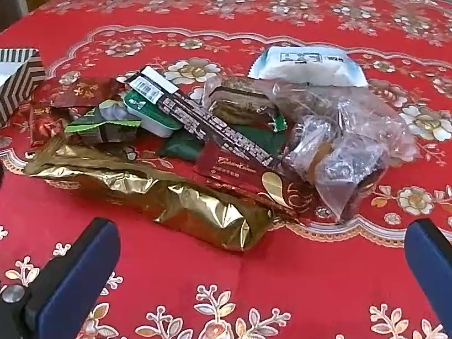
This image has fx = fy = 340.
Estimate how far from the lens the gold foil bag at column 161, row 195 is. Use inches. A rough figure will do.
8 in

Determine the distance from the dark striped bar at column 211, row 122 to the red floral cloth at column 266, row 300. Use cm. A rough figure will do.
13 cm

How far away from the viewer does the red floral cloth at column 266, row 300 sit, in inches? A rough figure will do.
7 in

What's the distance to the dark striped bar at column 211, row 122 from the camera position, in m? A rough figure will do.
0.25 m

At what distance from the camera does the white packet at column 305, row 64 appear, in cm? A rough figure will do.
26 cm

